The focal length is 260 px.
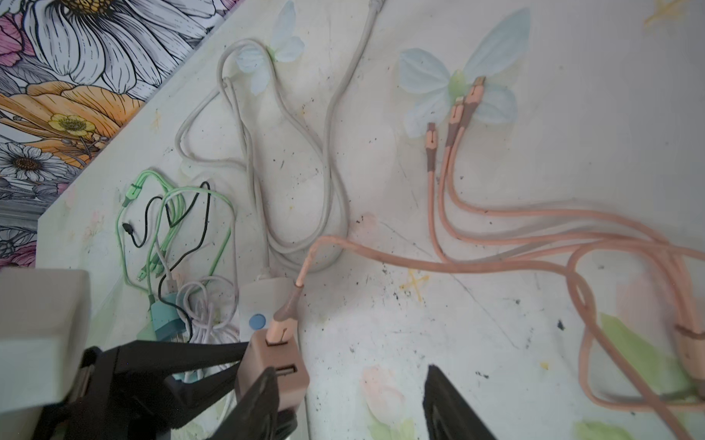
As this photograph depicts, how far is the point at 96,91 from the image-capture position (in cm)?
47.2

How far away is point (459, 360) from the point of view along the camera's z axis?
0.185 metres

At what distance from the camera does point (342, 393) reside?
0.220 metres

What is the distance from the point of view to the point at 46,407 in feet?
0.377

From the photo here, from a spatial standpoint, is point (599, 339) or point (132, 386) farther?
point (599, 339)

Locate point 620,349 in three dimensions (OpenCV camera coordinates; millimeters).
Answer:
(159, 72, 150)

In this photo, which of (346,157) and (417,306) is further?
(346,157)

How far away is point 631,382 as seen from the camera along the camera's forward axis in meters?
0.145

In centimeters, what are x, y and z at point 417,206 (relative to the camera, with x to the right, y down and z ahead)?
(5.5, -1.0, 21.9)

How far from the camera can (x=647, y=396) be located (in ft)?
0.465

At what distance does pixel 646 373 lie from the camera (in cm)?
14.4

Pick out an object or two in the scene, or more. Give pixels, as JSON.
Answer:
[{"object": "pink cable", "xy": [698, 357]}, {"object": "green cable", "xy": [131, 190]}]

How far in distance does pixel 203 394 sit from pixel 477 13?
0.340 metres

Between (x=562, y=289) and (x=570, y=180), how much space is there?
69 millimetres

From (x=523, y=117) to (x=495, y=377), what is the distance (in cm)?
17.6

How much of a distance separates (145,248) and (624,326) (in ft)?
1.793

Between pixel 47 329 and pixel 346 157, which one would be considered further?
pixel 346 157

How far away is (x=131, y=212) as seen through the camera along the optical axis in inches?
17.14
